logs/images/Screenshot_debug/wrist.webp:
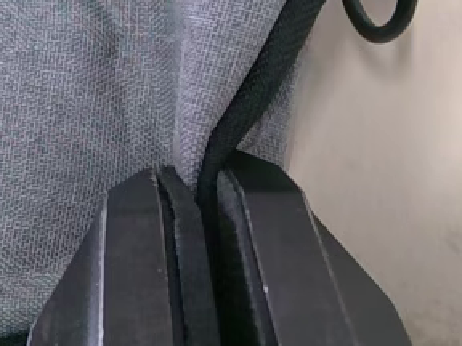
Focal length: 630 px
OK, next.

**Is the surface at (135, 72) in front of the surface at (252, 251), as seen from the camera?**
No.

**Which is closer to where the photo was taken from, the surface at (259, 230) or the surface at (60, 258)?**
In the depth comparison of the surface at (259, 230) and the surface at (60, 258), the closer one is the surface at (259, 230).

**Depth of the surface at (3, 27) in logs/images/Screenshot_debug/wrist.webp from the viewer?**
The distance from the camera to the surface at (3, 27) in logs/images/Screenshot_debug/wrist.webp is 3.8 inches.

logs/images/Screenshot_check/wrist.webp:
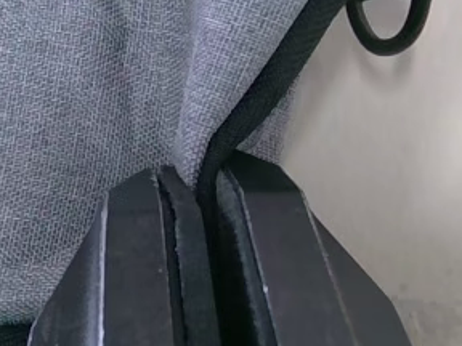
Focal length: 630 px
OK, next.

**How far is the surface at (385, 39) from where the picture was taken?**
The depth at the surface at (385, 39) is 4.4 inches.

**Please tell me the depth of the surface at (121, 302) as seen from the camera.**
The camera is separated from the surface at (121, 302) by 2.5 inches.

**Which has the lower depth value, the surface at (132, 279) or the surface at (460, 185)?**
Comparing the surface at (132, 279) with the surface at (460, 185), the nearer to the camera is the surface at (132, 279).

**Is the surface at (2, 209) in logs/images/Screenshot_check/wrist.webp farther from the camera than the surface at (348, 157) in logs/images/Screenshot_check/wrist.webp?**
No.

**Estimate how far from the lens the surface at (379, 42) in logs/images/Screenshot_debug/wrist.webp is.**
The distance from the camera to the surface at (379, 42) in logs/images/Screenshot_debug/wrist.webp is 4.4 inches.

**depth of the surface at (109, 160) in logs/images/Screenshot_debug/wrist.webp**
From the lens, the surface at (109, 160) in logs/images/Screenshot_debug/wrist.webp is about 3.8 inches away.

